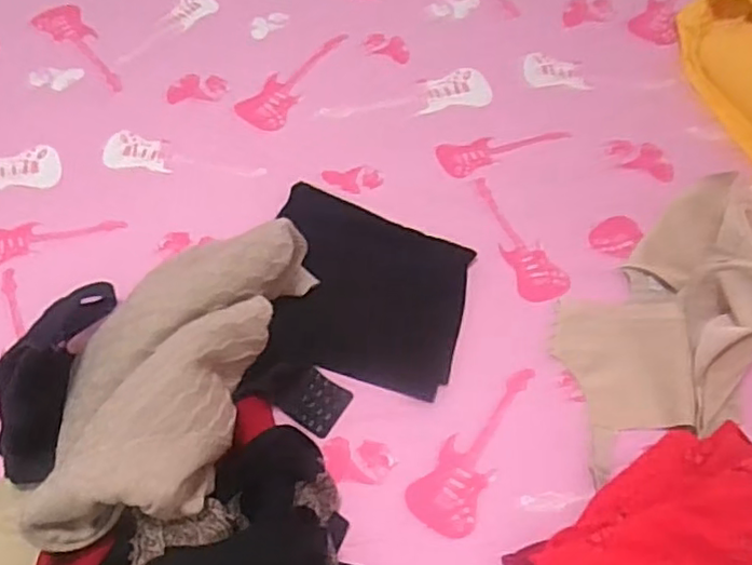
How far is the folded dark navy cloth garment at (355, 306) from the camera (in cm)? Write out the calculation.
Edge pixels: (277, 216), (476, 253)
Real size ~ 25.6 cm
Size in the image = sqrt((476 - 277)**2 + (253 - 216)**2) = 202 px
Focal length ~ 690 px
Depth = focal length * real size / size in the image = 690 * 25.6 / 202 = 87.4 cm
